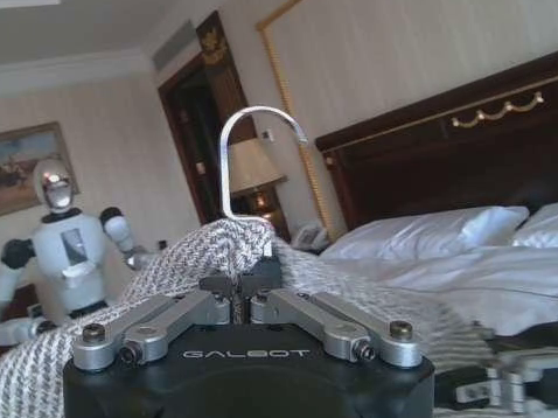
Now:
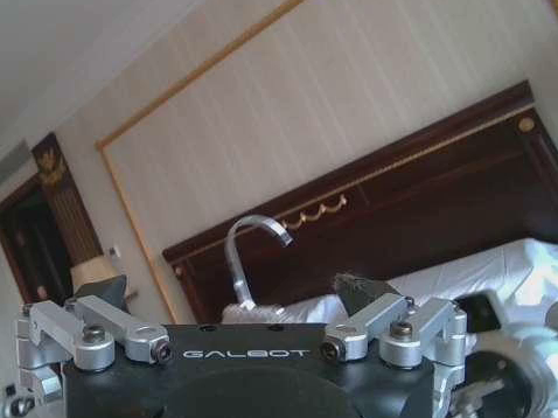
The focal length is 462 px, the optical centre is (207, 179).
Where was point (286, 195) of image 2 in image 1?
[465, 88]
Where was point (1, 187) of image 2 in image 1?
[169, 65]
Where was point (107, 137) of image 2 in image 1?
[269, 16]
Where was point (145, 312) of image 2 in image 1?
[293, 200]
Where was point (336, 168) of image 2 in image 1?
[537, 58]
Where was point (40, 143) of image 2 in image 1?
[204, 22]
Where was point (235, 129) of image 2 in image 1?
[412, 7]
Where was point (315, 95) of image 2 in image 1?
out of view
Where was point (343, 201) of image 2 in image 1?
[539, 99]
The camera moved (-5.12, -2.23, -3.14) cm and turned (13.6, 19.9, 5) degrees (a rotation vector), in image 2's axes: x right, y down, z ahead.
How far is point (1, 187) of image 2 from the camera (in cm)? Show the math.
Match in image 1: (169, 65)
Lens distortion: small
Without the rotation = (169, 65) rotated by (-13.6, -19.9, -5) degrees = (-7, 184)
Disparity in x = -7 - 1 = -8 px, too small to triangulate
Depth by eye ≈ 373.0 cm
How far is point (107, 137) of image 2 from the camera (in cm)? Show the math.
Match in image 1: (269, 16)
Lens distortion: small
Without the rotation = (269, 16) rotated by (-13.6, -19.9, -5) degrees = (98, 133)
Disparity in x = 98 - 107 = -9 px, too small to triangulate
Depth by eye ≈ 291.7 cm
